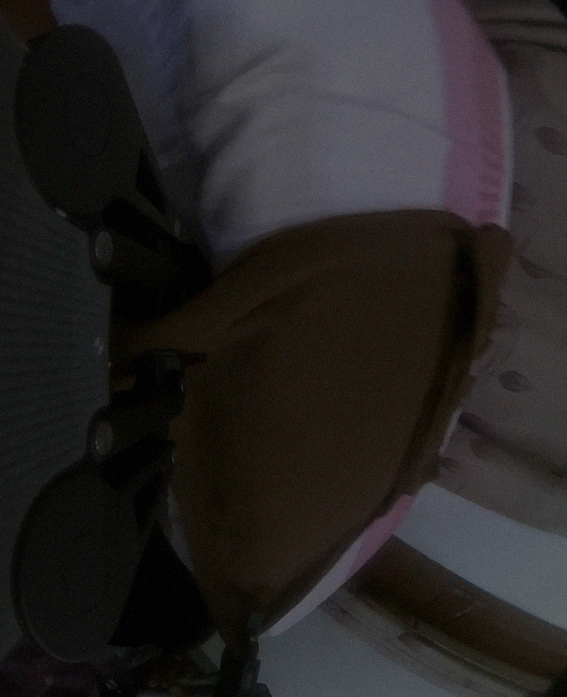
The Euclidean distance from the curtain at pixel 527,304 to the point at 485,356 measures 6 inches.
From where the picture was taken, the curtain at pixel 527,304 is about 19 inches away.
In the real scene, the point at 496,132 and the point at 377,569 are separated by 63 inches, point to point.
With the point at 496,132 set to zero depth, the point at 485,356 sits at 10 inches.
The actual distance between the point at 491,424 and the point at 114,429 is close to 32 inches.
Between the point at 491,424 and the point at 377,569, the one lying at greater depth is the point at 377,569.
